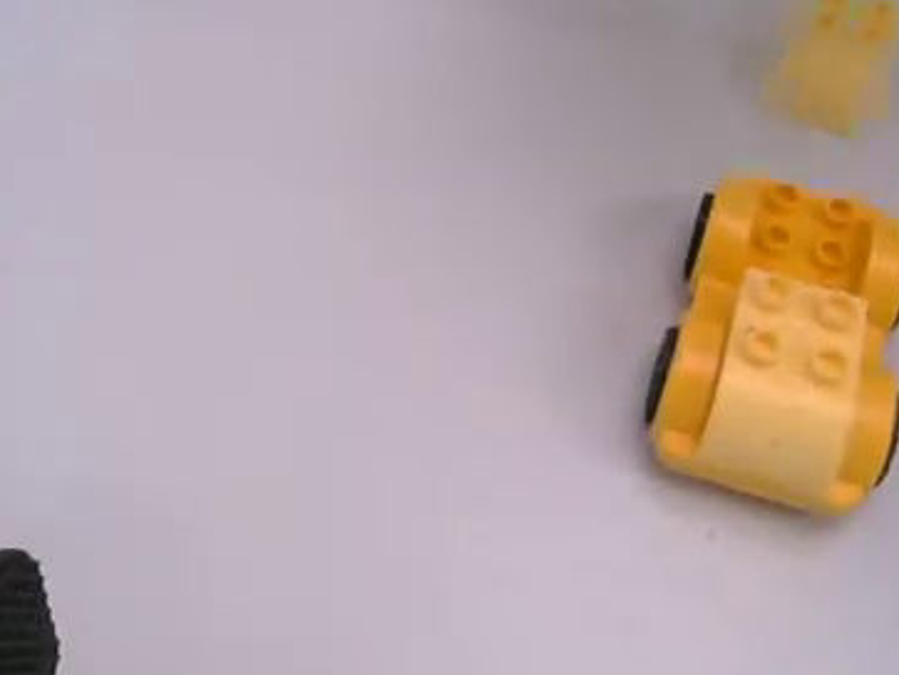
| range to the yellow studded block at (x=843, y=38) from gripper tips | 28 centimeters. |
